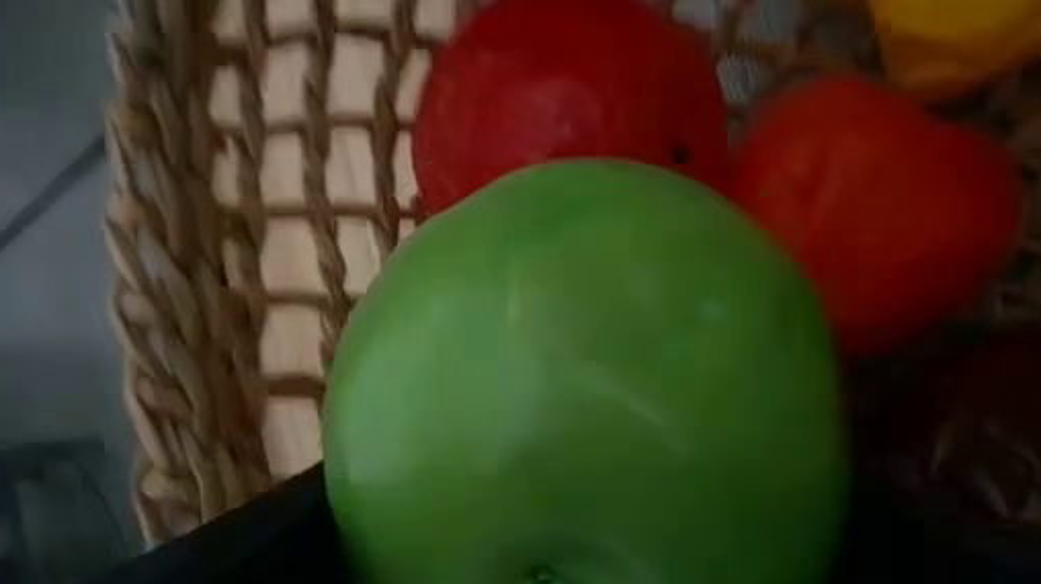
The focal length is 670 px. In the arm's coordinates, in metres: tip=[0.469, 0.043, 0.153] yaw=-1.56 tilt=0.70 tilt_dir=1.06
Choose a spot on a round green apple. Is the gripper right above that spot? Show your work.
Round green apple: pixel (583, 429)
Where the gripper would land: (597, 490)
Error right in the image ≈ 0.018 m, ignoring height (the point only appears left of the landing spot because of the viewpoint)
Error up in the image ≈ 0.014 m
Image right, in the arm's axes = (cos(yaw), sin(yaw)) = (cos(-1.56), sin(-1.56)) = (0.011, -1.000)
Image up, in the arm's axes = (-sin(yaw), cos(yaw)) = (1.000, 0.011)
Move = error right × image right + error up × image up = 0.018 × (0.011, -1.000) + 0.014 × (1.000, 0.011) = (0.014, -0.018) m
New position = tip + move = (0.469, 0.043) + (0.014, -0.018) = (0.483, 0.025) m
Length of the move = √(0.014² + (-0.018)²) = 0.023 m
Lined up (within 0.02 m)? 0.023 ≥ 0.02, so no
